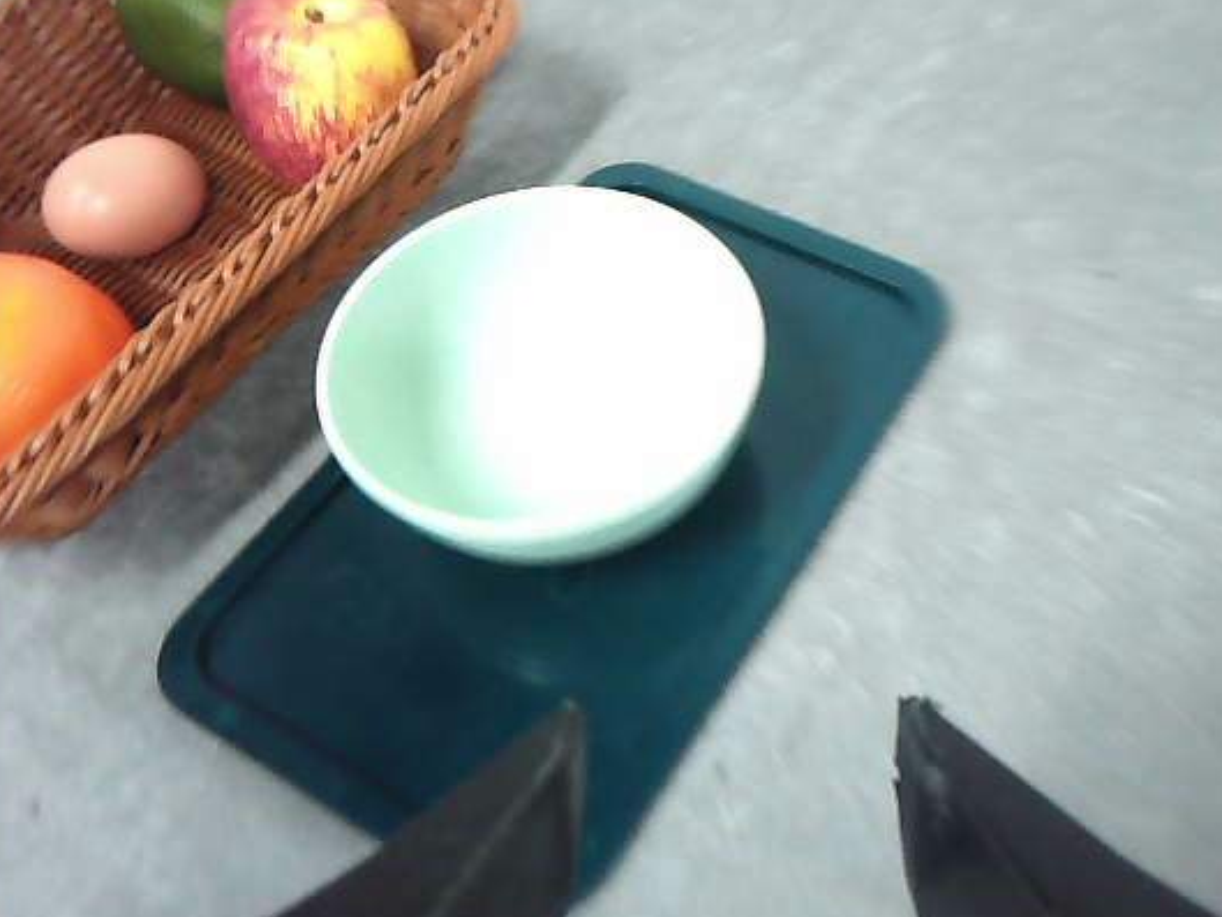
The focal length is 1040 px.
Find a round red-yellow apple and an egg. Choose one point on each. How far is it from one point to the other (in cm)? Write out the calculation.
Round red-yellow apple: at (317, 56), depth ≈ 37.2 cm
Egg: at (128, 195), depth ≈ 38.6 cm
Gap across the image ≈ 8.8 cm
Depth gap = 38.6 − 37.2 = 1.4 cm
Total distance = √(gap across the image² + depth gap²) = √(8.8² + 1.4²) = 8.9 cm
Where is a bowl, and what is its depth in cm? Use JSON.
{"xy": [539, 368], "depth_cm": 36.6}
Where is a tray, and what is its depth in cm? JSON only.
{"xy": [363, 657], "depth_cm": 33.0}
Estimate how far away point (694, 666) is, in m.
0.324
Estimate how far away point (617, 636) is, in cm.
33.1
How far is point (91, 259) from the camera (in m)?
0.412
